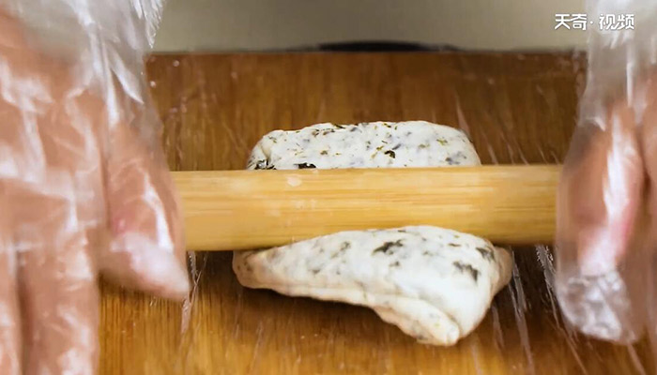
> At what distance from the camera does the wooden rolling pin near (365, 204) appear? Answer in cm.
Looks like 39.4 centimeters.
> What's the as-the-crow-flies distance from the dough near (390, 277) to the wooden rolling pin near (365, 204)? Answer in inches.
Close to 1.3 inches.
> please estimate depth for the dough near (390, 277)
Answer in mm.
I'd say 373 millimeters.
